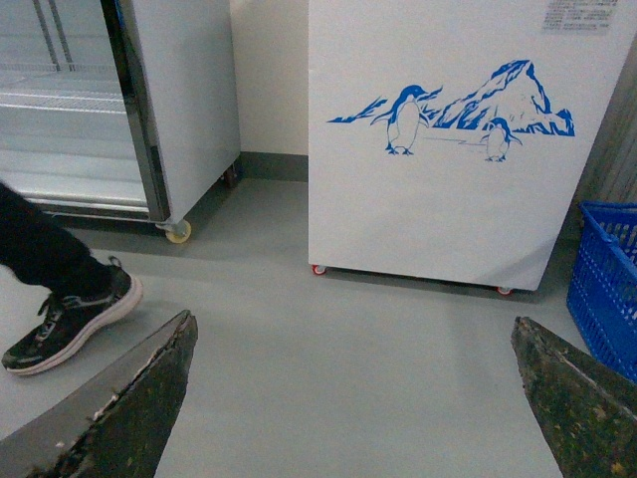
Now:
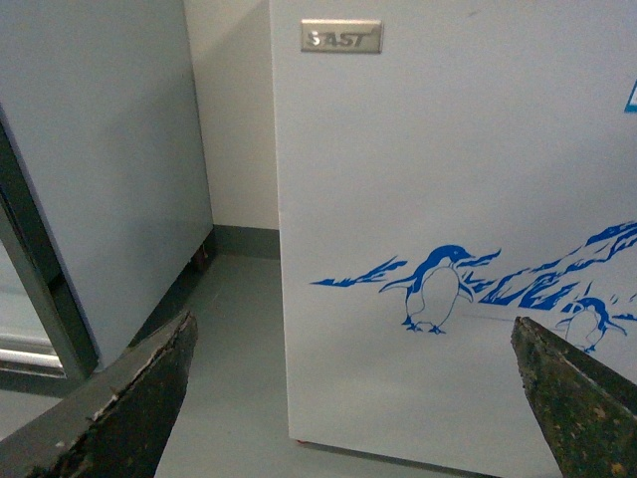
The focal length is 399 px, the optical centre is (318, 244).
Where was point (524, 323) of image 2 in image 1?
on the gripper
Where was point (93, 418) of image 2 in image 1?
on the gripper
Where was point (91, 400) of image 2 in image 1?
on the gripper
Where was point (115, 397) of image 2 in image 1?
on the gripper
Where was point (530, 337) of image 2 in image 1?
on the gripper
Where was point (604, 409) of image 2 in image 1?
on the gripper
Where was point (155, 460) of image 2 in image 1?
on the gripper
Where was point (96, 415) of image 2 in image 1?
on the gripper
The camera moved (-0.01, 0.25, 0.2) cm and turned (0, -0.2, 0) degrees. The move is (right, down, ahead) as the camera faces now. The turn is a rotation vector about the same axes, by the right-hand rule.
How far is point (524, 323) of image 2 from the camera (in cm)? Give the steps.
Same point in image 1: it moves with the camera, so can't triangulate
Depth by eye ≈ 9.7 cm
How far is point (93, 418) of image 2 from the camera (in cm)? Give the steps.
Same point in image 1: it moves with the camera, so can't triangulate
Depth by eye ≈ 6.3 cm
